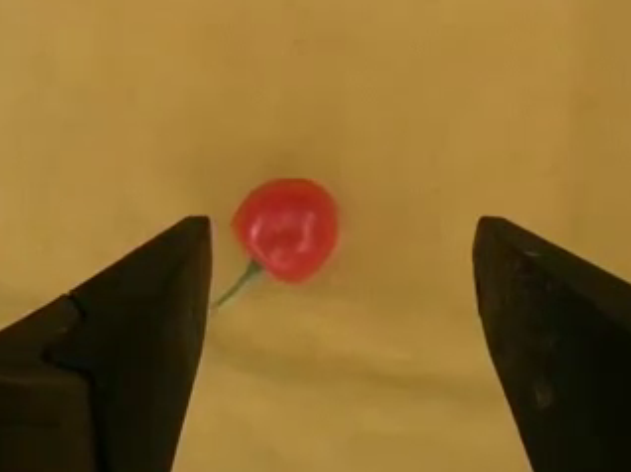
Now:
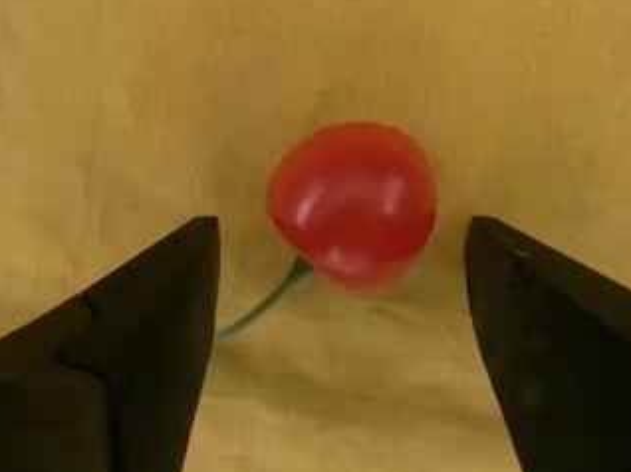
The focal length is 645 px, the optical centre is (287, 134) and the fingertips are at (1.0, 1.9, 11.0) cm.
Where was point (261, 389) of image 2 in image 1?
[228, 356]
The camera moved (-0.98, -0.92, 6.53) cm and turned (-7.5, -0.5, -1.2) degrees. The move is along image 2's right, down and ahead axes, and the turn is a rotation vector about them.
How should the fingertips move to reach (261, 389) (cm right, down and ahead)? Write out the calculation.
Match in image 1: (228, 356)
Lens distortion: small
Without the rotation = (228, 356) rotated by (7.5, 0.5, 1.2) degrees = (232, 264)
Disparity in y = 264 - 389 = -125 px
Pixels from centre = 264 - 134 = 130 px
Depth = (focal length × move down - pixels from centre × move ahead) / disparity = (645 × (-0.92) - 130 × 6.53) / (-125) = (-593.4 - 848.9) / (-125) = -1442.3 / (-125) = 11.5 cm
Right of the camera = (x - centre x) × depth / focal length = (261 - 287) × 11.5 / 645 = -0.5 cm
Down from the camera = (y - centre y) × depth / focal length = (389 - 134) × 11.5 / 645 = 4.5 cm
Offset = (right, down, depth) - fingertips = (-0.5, 4.5, 11.5) - (1.0, 1.9, 11.0) = (-1.5, 2.6, 0.5) cm
Would closing now pinch that exact spot? no
